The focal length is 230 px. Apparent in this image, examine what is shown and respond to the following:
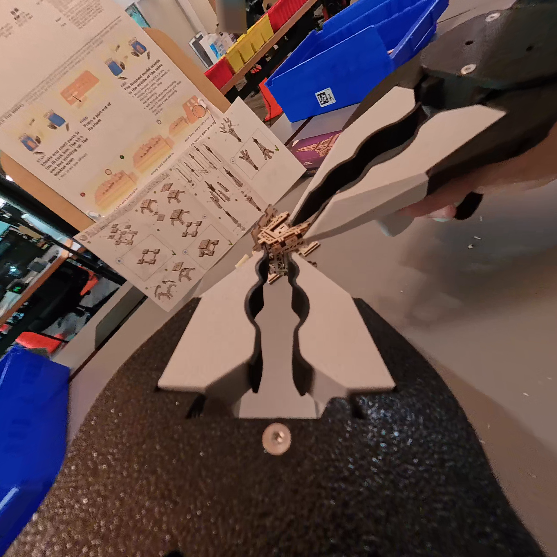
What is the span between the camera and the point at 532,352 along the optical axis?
5.69 inches

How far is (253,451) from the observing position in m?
0.048

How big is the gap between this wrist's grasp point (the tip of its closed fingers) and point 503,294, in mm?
165

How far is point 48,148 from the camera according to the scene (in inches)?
14.04

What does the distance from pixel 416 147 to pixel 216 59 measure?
7.669 feet

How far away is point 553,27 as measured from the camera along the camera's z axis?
10.6cm

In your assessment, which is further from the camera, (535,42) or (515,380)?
(515,380)

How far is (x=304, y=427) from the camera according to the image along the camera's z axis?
52 mm

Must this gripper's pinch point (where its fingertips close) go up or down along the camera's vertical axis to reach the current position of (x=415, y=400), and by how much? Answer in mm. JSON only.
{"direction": "down", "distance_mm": 46}

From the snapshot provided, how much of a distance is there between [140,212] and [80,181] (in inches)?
4.11

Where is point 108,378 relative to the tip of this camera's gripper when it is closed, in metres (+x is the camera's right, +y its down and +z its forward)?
(-0.288, 0.183, 0.244)

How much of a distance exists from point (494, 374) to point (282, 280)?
0.210 m

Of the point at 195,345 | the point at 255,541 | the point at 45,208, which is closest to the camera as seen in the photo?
the point at 255,541

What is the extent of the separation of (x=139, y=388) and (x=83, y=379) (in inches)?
20.86

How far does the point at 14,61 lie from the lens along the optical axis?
345mm

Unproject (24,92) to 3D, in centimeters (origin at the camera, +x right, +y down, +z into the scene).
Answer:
(-37.8, -27.7, 34.7)

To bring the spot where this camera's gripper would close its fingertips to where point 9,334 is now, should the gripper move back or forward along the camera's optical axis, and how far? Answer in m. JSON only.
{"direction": "forward", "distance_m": 1.303}

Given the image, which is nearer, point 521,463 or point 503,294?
point 521,463

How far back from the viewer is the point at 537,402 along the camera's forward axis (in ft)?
0.435

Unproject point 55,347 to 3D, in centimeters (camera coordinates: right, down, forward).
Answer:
(-243.0, 75.2, 255.0)

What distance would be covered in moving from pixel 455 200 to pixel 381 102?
72 mm

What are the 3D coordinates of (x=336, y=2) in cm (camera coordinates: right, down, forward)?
(66.8, -320.0, 271.2)

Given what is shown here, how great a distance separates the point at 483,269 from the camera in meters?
0.184

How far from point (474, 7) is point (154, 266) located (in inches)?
28.57

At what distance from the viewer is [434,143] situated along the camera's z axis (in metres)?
0.111

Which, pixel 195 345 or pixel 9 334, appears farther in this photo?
pixel 9 334

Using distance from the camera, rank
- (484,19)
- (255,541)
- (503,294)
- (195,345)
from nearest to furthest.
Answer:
(255,541) → (195,345) → (484,19) → (503,294)
